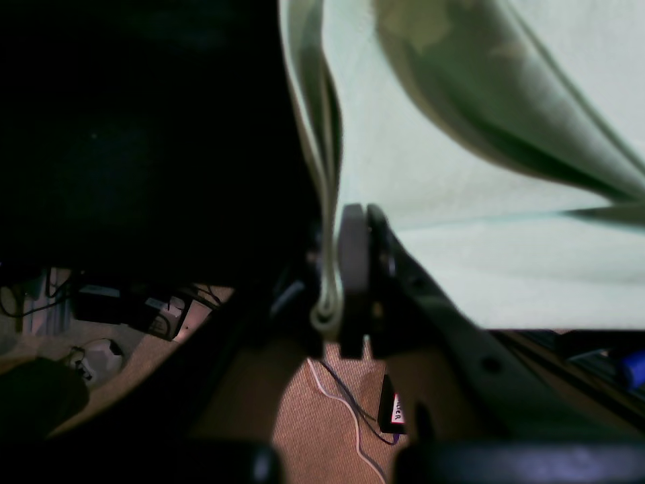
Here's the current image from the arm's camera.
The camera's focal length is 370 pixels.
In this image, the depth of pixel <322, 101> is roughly 12.1 centimeters.
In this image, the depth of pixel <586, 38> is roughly 13.1 centimeters.
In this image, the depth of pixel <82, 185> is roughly 14.3 centimeters.
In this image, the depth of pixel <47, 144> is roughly 14.1 centimeters.
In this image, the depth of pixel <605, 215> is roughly 14.1 centimeters.
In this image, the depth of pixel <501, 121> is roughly 13.2 centimeters.
